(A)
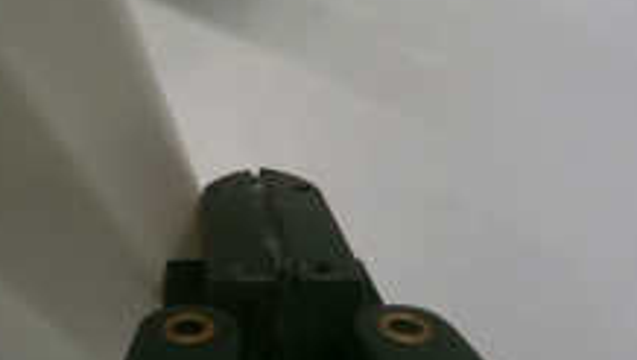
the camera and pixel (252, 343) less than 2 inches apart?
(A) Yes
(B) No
(B) No
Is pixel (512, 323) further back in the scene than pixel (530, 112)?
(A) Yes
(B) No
(B) No
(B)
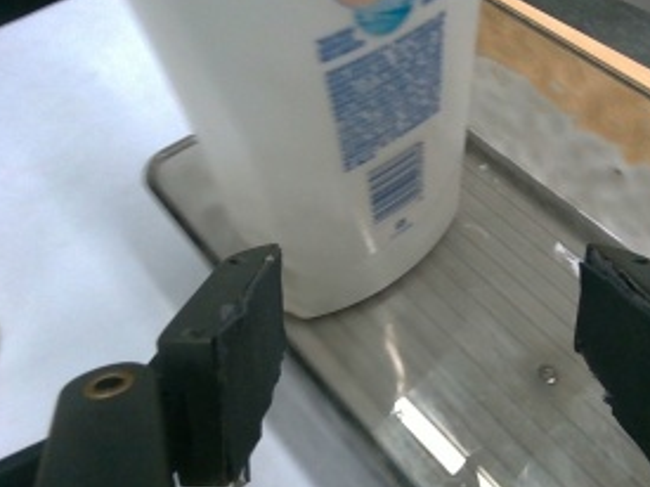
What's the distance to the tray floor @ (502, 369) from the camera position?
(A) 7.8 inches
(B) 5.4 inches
(A) 7.8 inches
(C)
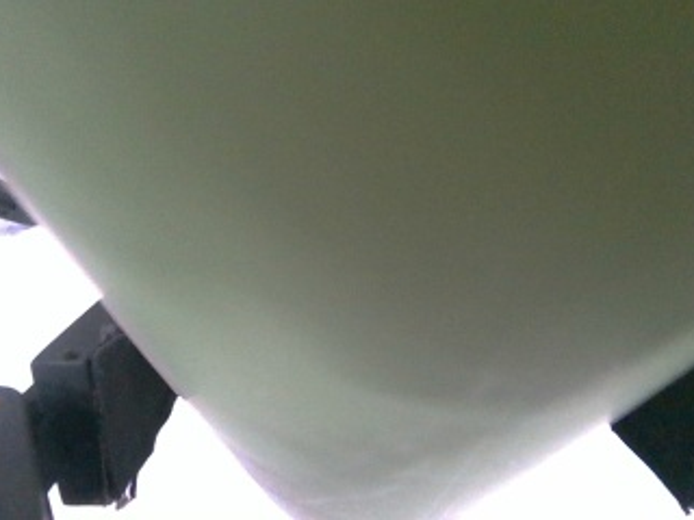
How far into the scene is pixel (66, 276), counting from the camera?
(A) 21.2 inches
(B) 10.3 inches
(B) 10.3 inches
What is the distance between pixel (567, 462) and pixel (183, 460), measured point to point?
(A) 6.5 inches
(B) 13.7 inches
(A) 6.5 inches
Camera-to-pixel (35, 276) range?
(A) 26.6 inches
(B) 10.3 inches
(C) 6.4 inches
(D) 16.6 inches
(B) 10.3 inches
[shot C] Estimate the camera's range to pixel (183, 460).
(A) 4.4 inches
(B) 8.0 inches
(B) 8.0 inches
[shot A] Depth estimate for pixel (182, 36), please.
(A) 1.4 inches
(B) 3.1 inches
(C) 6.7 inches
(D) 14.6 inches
(C) 6.7 inches
